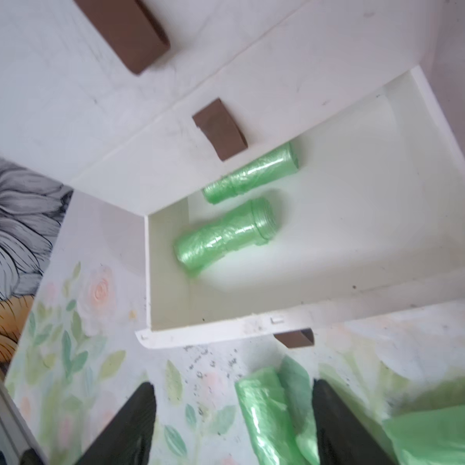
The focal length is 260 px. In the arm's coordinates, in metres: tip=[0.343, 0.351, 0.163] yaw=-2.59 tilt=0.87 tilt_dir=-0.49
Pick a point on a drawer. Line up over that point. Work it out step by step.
Drawer: pixel (350, 306)
Where the gripper would land: (324, 349)
Gap right in the image ≈ 0.033 m
Gap up in the image ≈ 0.030 m
Image right, in the arm's axes = (cos(yaw), sin(yaw)) = (cos(-2.59), sin(-2.59)) = (-0.852, -0.524)
Image up, in the arm's axes = (-sin(yaw), cos(yaw)) = (0.524, -0.852)
Move = gap right × image right + gap up × image up = 0.033 × (-0.852, -0.524) + 0.030 × (0.524, -0.852) = (-0.012, -0.043) m
Target = tip + move = (0.343, 0.351) + (-0.012, -0.043) = (0.331, 0.308) m
Length of the move = √((-0.012)² + (-0.043)²) = 0.045 m
Lined up to begin with (within 0.02 m)? 0.045 ≥ 0.02, so no
